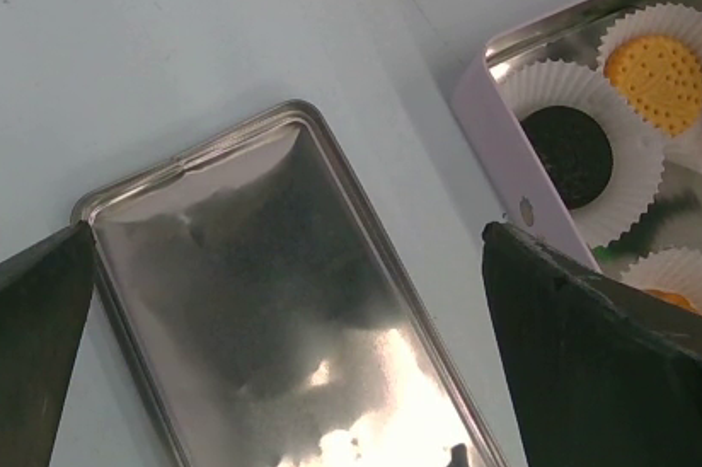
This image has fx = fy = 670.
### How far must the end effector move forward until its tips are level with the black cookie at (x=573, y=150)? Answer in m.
0.109

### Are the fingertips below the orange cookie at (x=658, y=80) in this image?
yes

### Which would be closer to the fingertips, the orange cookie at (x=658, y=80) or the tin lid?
tin lid

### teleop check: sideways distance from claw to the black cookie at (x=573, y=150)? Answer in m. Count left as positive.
-0.126

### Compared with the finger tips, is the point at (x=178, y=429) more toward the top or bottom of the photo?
bottom

